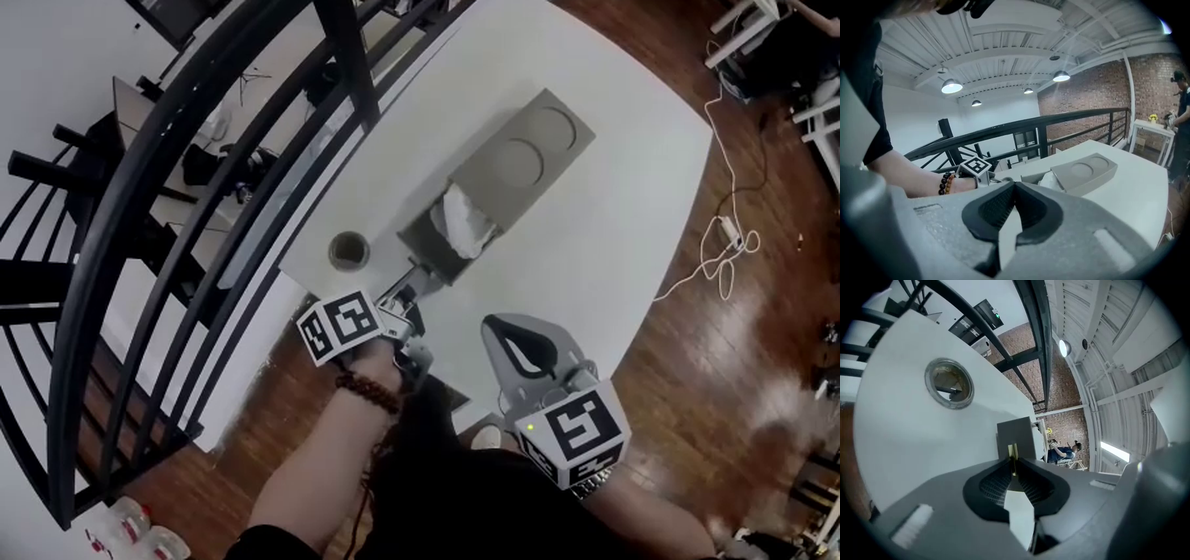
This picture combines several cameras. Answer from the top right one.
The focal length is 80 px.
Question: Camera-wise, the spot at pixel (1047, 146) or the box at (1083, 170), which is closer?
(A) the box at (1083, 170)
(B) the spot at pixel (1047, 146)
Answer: (A) the box at (1083, 170)

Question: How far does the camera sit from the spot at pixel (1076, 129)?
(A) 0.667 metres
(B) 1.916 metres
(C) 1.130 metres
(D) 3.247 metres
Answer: (D) 3.247 metres

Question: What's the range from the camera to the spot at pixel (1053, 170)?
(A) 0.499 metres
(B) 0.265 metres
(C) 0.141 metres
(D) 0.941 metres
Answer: (B) 0.265 metres

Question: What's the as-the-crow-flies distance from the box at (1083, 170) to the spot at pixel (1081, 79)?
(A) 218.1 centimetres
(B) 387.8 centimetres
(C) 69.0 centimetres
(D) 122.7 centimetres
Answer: (B) 387.8 centimetres

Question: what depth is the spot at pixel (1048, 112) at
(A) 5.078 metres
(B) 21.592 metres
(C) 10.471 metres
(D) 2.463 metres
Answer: (A) 5.078 metres

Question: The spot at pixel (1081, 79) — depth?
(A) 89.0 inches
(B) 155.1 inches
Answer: (A) 89.0 inches

